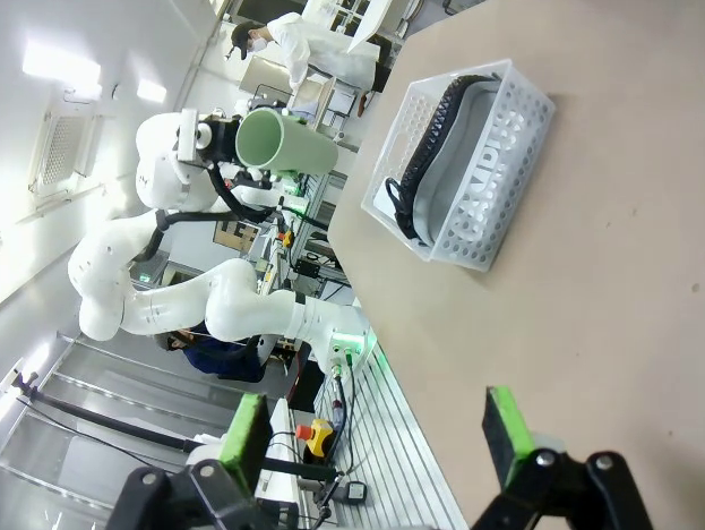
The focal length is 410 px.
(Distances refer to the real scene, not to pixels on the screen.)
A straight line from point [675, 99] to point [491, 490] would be 0.350 meters long.
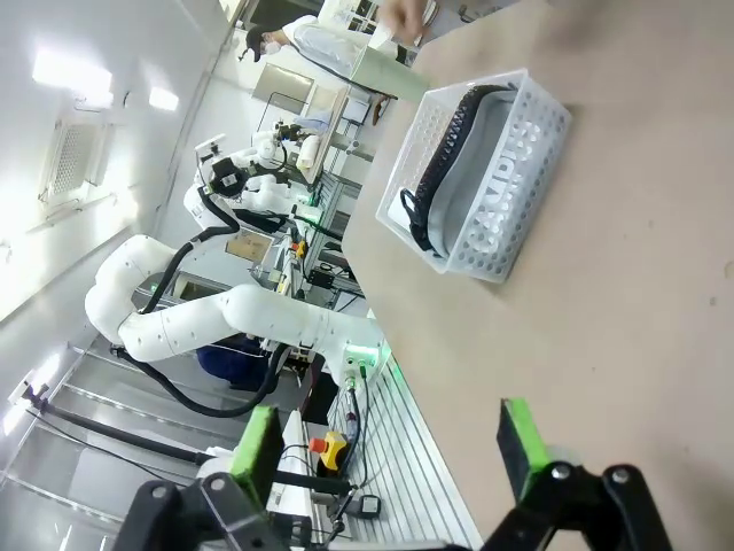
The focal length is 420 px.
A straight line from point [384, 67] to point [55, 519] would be 3.523 meters long.
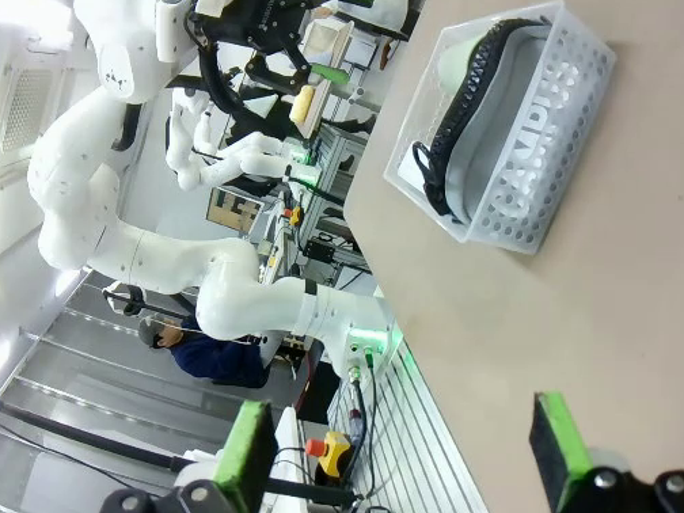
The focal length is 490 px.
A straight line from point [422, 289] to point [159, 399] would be 3.435 meters long.
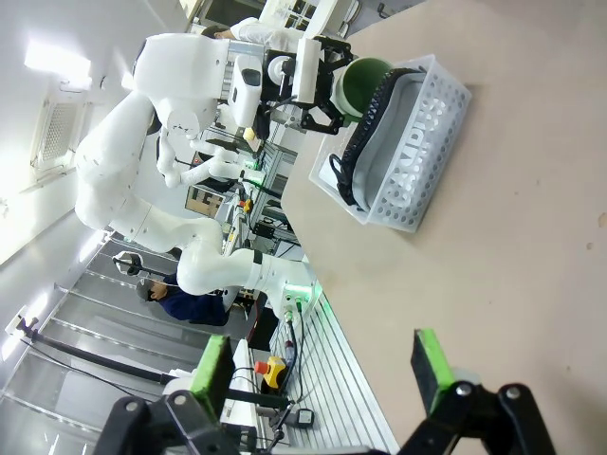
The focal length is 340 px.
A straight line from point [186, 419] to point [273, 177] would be 2.090 meters long.
